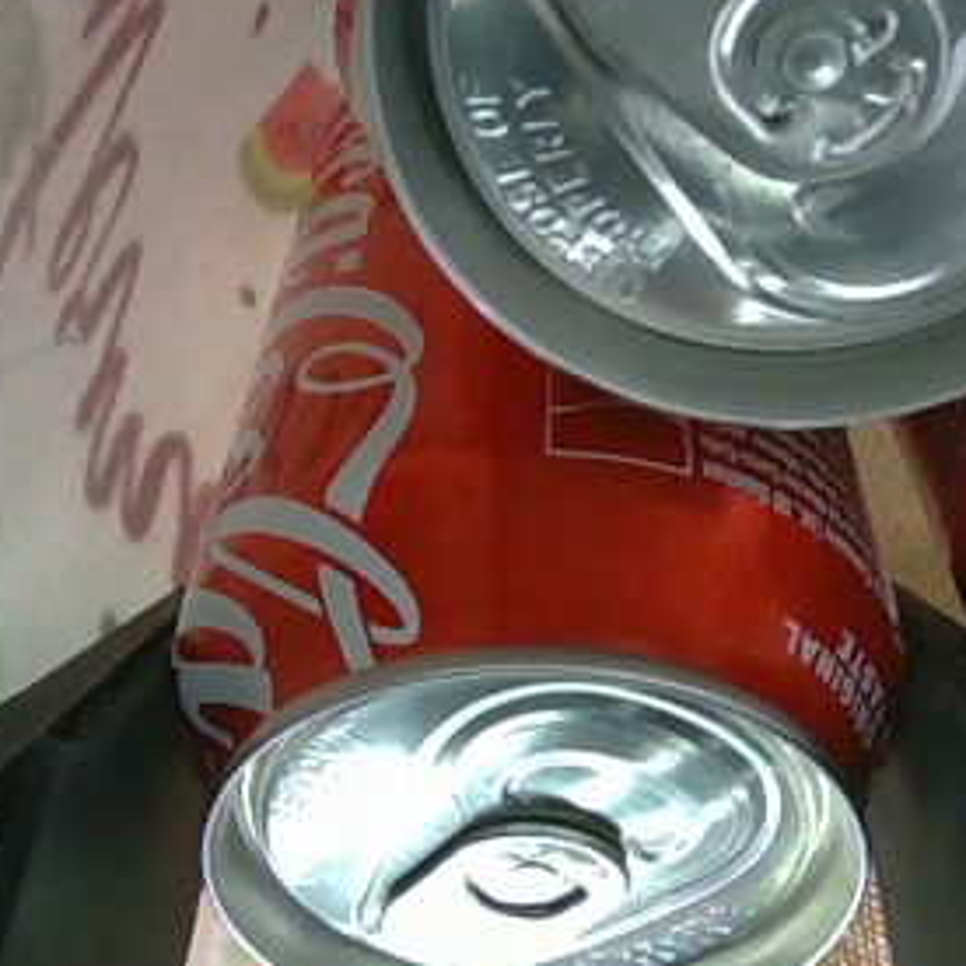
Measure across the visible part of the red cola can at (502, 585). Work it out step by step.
True size ≈ 5.5 cm
Edge pixels: (212, 522), (896, 672)
Apparent size = √((896 - 212)² + (672 - 522)²) = 700 px
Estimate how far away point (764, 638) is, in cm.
9.8
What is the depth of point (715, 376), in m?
0.094
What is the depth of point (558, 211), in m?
0.088
